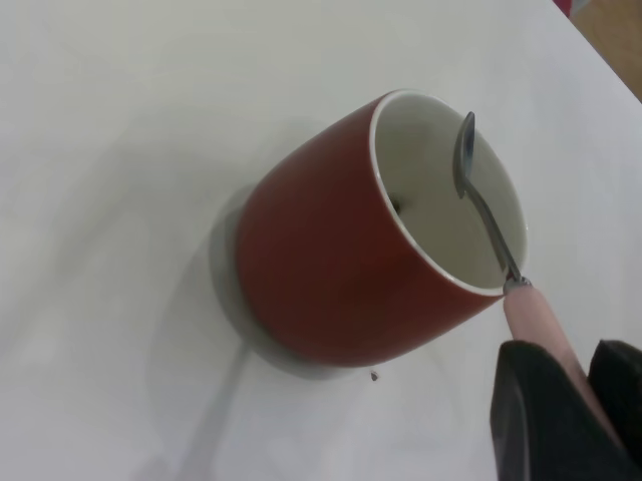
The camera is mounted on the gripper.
### Grasp planning: width of the red cup @ (351, 281)? I need it in mm.
99 mm.

